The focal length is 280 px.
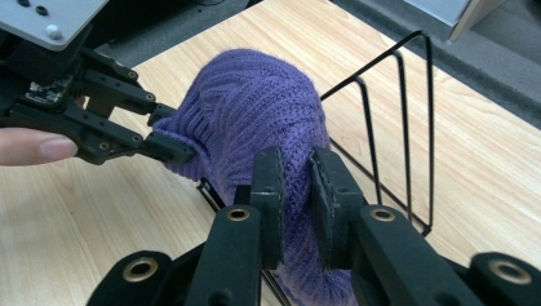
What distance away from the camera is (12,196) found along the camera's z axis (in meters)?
0.318

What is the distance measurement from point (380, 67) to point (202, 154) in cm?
29.8

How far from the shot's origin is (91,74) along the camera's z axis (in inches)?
7.77

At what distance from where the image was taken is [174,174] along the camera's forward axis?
1.062 feet

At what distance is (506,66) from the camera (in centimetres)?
115.5

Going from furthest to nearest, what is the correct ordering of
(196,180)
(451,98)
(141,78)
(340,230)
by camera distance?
(141,78), (451,98), (196,180), (340,230)

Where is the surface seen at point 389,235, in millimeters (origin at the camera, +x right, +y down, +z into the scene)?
(26, 18, 62)

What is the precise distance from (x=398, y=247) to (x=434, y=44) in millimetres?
1471

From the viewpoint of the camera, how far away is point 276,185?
0.080 metres

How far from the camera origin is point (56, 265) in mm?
279

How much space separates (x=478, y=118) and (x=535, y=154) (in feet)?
0.224

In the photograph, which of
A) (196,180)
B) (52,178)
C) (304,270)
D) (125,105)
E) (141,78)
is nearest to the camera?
(304,270)

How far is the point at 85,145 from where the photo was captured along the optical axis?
0.177 m

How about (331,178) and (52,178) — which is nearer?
(331,178)

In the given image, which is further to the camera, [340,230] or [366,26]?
[366,26]

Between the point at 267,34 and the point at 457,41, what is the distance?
3.950 ft

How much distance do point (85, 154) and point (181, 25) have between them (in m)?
1.450

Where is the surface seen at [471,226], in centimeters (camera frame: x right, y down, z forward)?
(20.3, 7.4, 28.1)

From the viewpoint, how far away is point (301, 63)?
0.402 m

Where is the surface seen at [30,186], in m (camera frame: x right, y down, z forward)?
(-0.279, 0.039, 0.324)

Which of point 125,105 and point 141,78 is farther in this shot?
point 141,78

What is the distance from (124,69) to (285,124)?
163 millimetres

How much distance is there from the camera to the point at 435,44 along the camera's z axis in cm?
124.3
